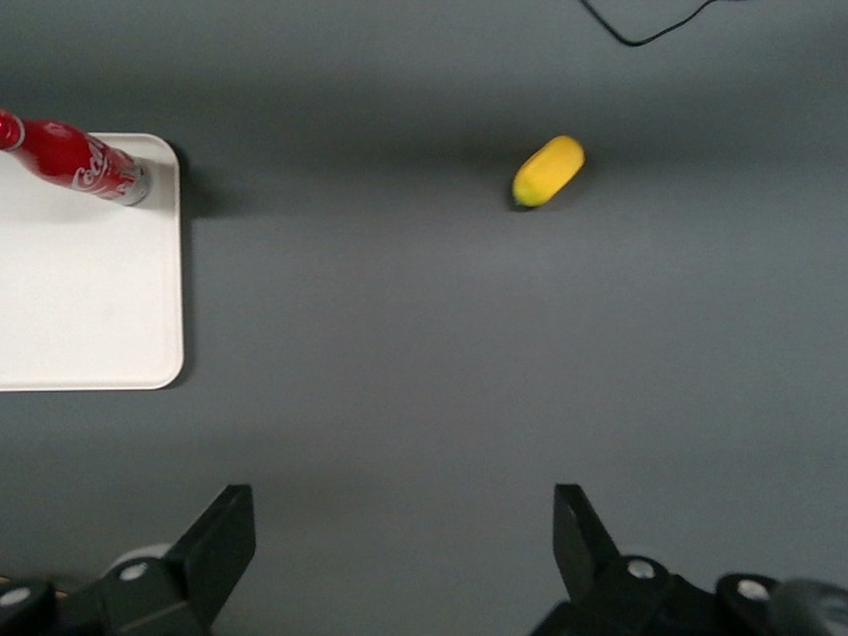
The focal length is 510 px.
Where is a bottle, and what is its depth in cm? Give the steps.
Position in the image: (74, 159)
Opposite edges: (62, 186), (79, 131)
Span in pixels = sqrt((79 - 62)^2 + (186 - 131)^2) = 58 px
Real span: about 4.9 cm
Distance = focal length * real span / span in pixels = 510 * 4.9 / 58 = 43.1 cm
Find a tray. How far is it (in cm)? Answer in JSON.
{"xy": [93, 292], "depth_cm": 53.5}
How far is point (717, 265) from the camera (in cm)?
58.1
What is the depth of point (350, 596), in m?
0.57
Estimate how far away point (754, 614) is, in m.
0.08
